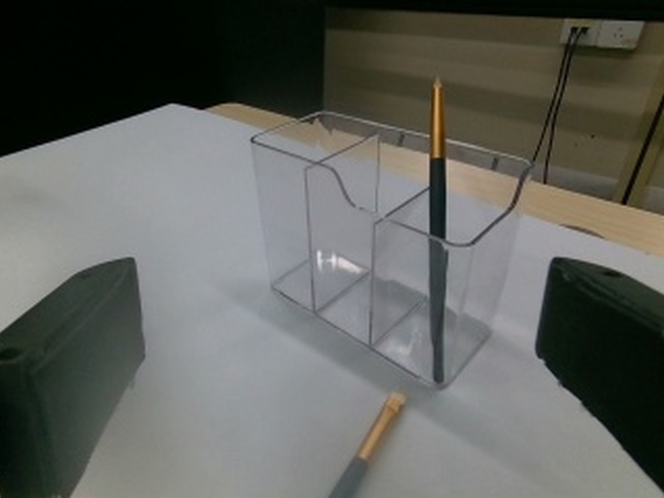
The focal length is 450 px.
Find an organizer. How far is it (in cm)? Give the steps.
Position in the image: (333, 260)
Edge pixels: (262, 220), (502, 278)
Apparent size = √((502 - 262)² + (278 - 220)²) = 247 px
Actual size ≈ 13.0 cm
Distance from the camera = focal length · actual size / apparent size = 450 · 13.0 / 247 = 23.7 cm
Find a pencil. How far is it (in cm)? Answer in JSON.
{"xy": [351, 476], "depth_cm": 18.2}
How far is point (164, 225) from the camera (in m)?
0.369
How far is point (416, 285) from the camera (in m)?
0.196
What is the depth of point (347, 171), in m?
0.236
